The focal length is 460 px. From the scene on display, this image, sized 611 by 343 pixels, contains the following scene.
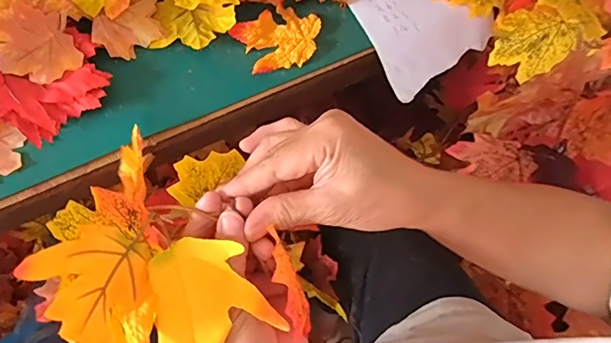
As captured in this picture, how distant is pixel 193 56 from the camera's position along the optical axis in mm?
443

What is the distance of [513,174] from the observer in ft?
1.588

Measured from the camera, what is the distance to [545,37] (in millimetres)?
467

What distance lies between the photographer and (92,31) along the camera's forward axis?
0.420 m

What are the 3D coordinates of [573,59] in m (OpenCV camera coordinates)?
(0.216, -0.093, 0.429)

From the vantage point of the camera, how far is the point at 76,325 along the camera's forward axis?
22.5 centimetres

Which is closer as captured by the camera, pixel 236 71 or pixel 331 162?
pixel 331 162

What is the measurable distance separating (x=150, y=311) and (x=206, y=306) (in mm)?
34

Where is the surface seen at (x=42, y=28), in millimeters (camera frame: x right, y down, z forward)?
(-246, -134, 392)

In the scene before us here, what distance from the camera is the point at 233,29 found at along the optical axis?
453mm

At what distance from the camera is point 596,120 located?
18.94 inches

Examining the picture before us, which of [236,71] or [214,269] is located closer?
[214,269]

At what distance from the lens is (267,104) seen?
0.454 metres

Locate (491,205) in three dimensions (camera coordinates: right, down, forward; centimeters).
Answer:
(11.2, 2.1, 31.7)

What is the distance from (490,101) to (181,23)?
35.9 cm

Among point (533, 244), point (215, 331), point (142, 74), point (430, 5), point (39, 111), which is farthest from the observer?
point (430, 5)

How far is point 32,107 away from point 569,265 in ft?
1.429

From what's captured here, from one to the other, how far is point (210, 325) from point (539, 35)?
0.400m

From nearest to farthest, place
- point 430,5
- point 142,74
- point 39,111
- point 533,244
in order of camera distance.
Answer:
point 533,244 → point 39,111 → point 142,74 → point 430,5

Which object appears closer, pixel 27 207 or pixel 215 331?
pixel 215 331

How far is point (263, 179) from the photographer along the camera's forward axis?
0.283 m

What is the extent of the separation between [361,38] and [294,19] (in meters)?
0.070

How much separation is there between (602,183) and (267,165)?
388mm
